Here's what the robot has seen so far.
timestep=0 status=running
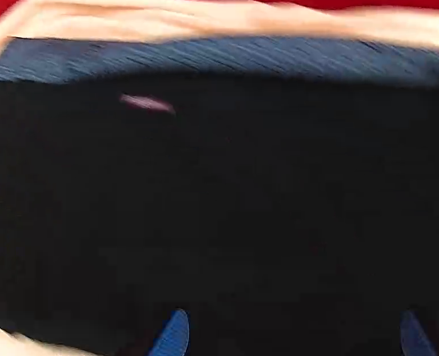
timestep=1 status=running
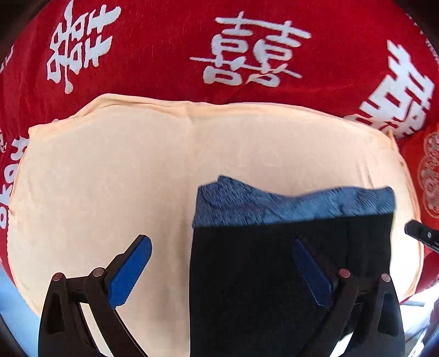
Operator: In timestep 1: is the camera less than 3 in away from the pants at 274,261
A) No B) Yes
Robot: A)
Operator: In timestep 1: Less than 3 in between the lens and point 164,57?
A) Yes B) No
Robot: B)
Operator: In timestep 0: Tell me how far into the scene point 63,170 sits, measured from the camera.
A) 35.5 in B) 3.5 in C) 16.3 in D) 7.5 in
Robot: D)
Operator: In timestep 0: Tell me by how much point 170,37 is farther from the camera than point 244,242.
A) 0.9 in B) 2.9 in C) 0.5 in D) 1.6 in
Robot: B)
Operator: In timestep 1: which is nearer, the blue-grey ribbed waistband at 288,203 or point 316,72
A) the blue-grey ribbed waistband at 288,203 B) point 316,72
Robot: A)
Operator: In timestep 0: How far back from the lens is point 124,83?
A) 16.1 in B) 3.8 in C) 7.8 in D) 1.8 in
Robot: C)
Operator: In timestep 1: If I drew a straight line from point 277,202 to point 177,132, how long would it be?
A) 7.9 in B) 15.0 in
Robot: A)
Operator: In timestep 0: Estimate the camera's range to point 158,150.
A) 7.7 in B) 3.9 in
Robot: A)
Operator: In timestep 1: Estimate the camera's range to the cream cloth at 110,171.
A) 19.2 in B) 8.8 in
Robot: B)
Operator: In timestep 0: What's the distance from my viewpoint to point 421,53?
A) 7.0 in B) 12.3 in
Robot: A)
